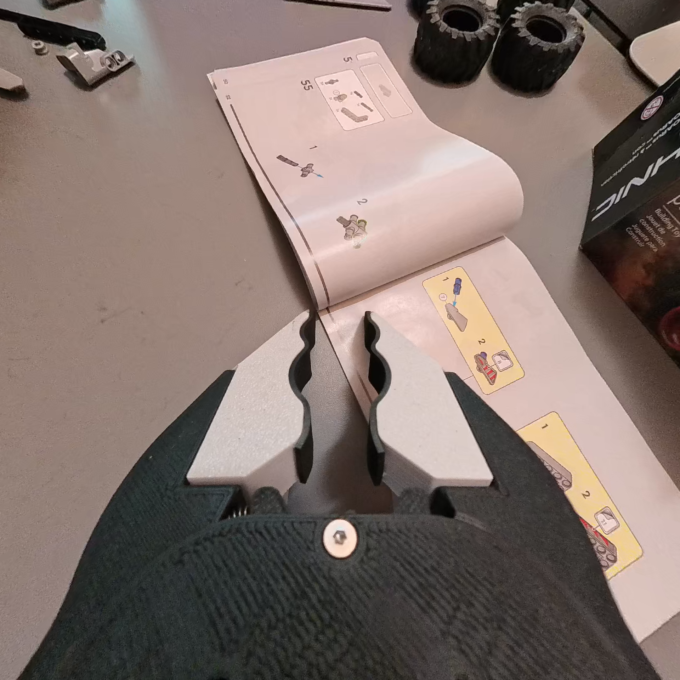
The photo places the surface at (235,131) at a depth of 18.6 cm.
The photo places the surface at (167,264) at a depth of 15.9 cm.
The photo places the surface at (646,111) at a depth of 16.9 cm.
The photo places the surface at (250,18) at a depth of 21.9 cm.
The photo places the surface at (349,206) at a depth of 14.6 cm.
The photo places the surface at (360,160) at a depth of 17.7 cm.
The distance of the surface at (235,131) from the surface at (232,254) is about 9.0 cm.
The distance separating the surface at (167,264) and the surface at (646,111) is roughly 29.4 cm.
